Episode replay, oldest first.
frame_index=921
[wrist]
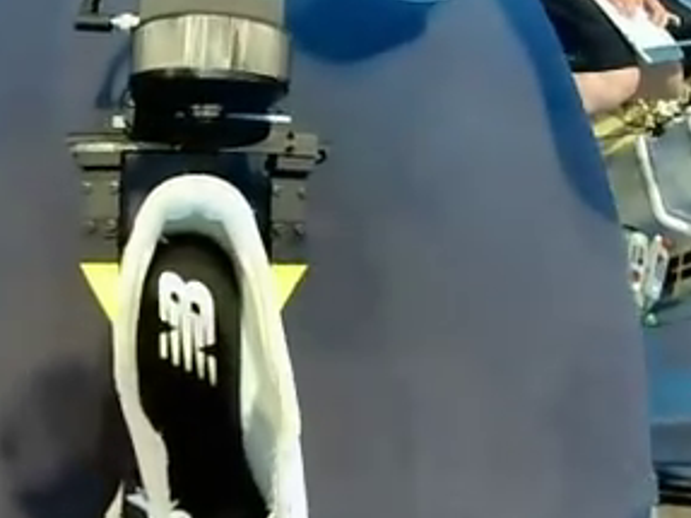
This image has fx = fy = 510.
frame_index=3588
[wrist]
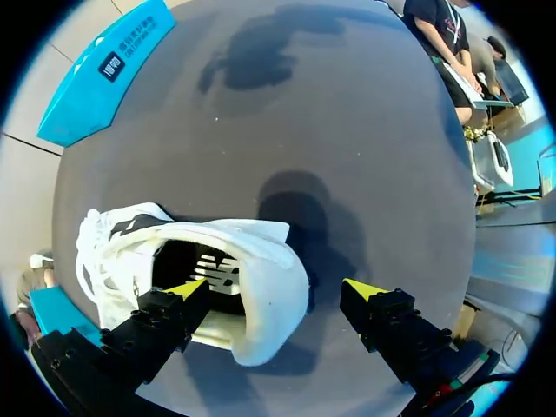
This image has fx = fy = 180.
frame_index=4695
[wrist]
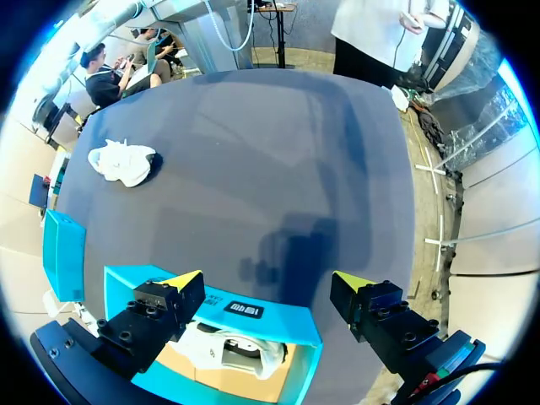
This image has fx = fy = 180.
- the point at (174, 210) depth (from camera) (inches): 14.5
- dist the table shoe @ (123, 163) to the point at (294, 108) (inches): 18.2
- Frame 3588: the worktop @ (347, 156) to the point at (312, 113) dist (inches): 2.5
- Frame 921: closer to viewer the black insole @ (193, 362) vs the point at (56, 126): black insole @ (193, 362)
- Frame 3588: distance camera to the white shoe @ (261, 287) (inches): 2.9
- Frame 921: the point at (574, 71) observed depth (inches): 39.1
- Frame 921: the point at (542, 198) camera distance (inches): 16.7
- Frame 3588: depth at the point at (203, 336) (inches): 3.5
